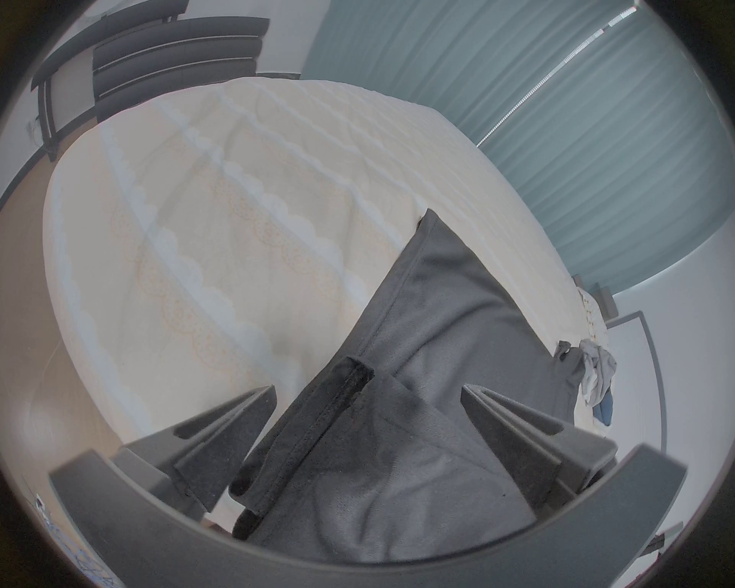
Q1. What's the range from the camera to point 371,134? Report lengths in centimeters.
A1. 27.2 centimeters

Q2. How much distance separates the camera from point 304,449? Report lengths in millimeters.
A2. 87 millimeters

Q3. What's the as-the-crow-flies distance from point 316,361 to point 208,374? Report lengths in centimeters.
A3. 6.2 centimeters

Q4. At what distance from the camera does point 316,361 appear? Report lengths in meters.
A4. 0.115 meters

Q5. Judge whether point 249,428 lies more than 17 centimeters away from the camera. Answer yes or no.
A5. no

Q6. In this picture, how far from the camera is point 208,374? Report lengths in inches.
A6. 3.3 inches

